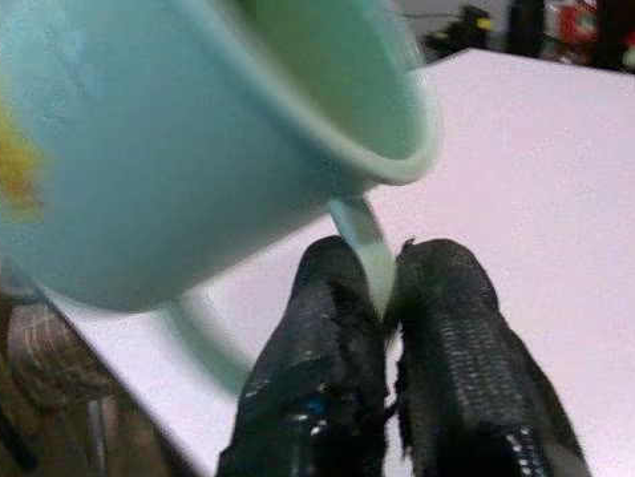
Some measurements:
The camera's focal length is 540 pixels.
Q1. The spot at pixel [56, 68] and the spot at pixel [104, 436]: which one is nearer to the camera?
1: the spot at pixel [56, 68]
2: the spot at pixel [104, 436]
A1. 1

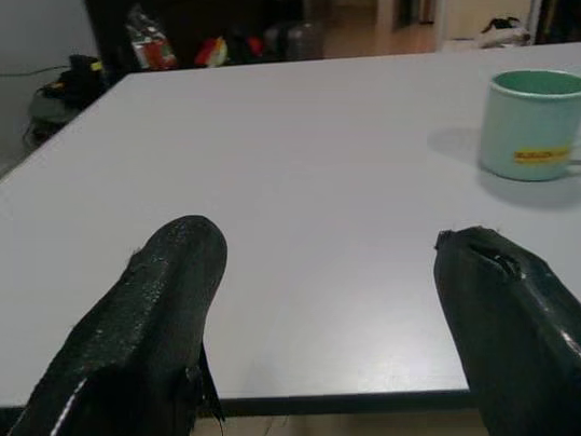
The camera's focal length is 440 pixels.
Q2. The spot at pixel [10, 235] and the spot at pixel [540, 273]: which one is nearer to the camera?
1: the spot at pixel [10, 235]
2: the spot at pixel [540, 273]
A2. 2

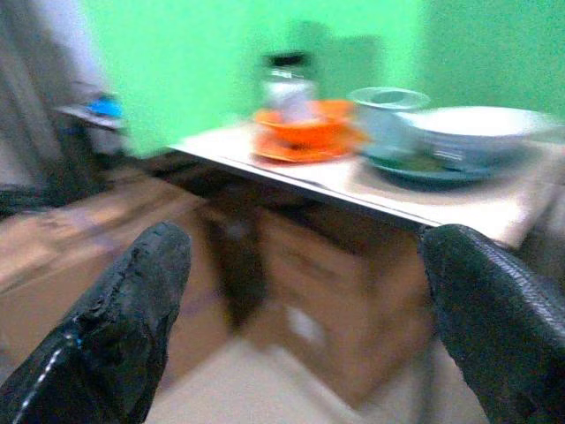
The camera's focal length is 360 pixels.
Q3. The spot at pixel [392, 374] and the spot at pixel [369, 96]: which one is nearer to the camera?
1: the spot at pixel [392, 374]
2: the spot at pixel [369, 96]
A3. 2

